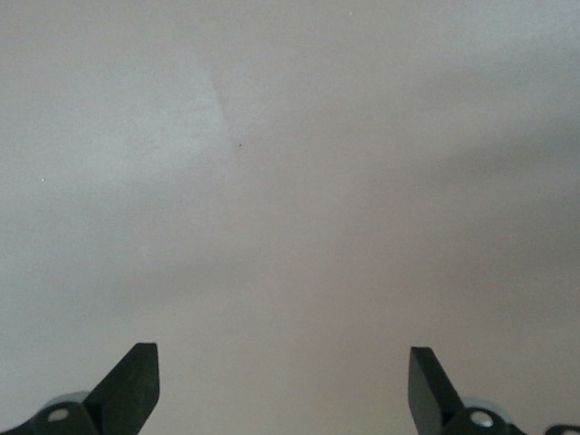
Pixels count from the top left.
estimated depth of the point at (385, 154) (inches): 17.1
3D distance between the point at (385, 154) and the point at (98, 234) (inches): 13.4
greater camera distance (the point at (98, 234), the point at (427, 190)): point at (98, 234)
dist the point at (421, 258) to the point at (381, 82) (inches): 7.5
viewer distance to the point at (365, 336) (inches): 19.5
